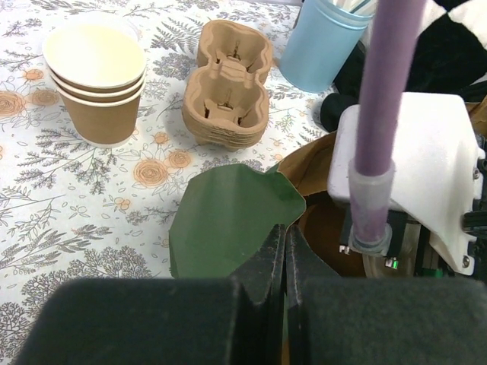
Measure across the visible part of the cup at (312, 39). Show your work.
Physical size ≈ 9.8 cm
Edges: (293, 30), (346, 57)
Apparent size = sqrt((346 - 293)^2 + (57 - 30)^2) = 59 px
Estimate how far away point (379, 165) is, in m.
0.069
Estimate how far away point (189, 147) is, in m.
0.442
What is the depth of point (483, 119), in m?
0.208
